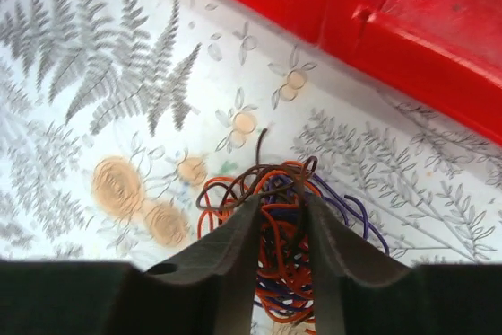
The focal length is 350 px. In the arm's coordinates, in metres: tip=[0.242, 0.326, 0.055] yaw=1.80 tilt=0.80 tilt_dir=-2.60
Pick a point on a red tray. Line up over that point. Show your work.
Red tray: at (461, 21)
Where the gripper would land: (285, 201)
Error right in the picture ~ 0.069 m
Error up in the picture ~ 0.077 m
Picture right, in the arm's axes = (cos(yaw), sin(yaw)) = (cos(1.80), sin(1.80)) = (-0.227, 0.974)
Picture up, in the arm's axes = (-sin(yaw), cos(yaw)) = (-0.974, -0.227)
Move = error right * picture right + error up * picture up = 0.069 * (-0.227, 0.974) + 0.077 * (-0.974, -0.227) = (-0.091, 0.050) m
New position = tip + move = (0.242, 0.326) + (-0.091, 0.050) = (0.151, 0.376) m
Distance to move = sqrt((-0.091)**2 + 0.050**2) = 0.104 m
Lined up already (within 0.02 m)? 0.104 >= 0.02, so no
